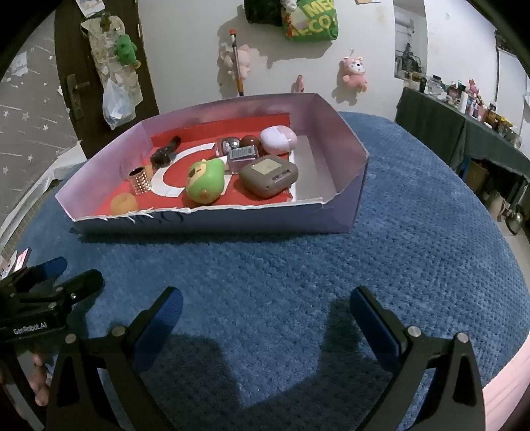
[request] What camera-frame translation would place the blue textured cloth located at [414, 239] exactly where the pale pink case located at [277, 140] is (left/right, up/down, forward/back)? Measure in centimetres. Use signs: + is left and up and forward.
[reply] (11.4, 11.6, 8.7)
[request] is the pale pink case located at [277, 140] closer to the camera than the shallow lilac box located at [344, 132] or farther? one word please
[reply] farther
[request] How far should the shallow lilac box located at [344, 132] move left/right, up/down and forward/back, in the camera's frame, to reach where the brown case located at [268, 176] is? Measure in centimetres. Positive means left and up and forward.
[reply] (6.3, -3.3, 3.1)
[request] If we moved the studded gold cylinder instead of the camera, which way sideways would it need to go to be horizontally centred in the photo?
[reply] right
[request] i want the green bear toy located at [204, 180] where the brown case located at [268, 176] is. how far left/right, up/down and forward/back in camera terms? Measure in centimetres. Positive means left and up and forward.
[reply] (-5.7, 0.4, 0.7)
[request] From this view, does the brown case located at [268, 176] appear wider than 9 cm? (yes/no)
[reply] No.
